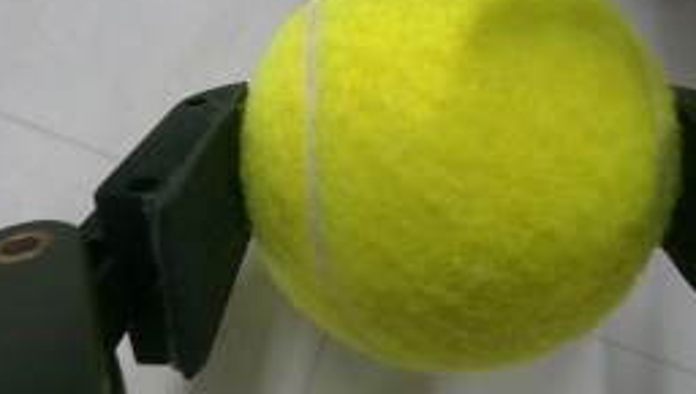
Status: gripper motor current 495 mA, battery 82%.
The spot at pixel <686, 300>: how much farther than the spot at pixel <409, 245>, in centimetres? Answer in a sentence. The gap is 6.6 cm.
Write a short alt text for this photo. A fuzzy yellow tennis ball sits between the dark jaws of a gripper above a pale tiled floor.
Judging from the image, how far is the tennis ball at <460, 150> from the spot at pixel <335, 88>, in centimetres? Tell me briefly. Straight line: 1.6 cm.
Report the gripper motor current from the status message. 495 mA
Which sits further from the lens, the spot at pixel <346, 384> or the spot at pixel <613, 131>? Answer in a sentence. The spot at pixel <346, 384> is the more distant one.
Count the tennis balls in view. There is one tennis ball.
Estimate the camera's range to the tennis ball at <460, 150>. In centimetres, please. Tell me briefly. Close to 6.3 cm.
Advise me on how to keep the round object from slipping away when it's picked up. Squeeze it gently and evenly from opposite sides.
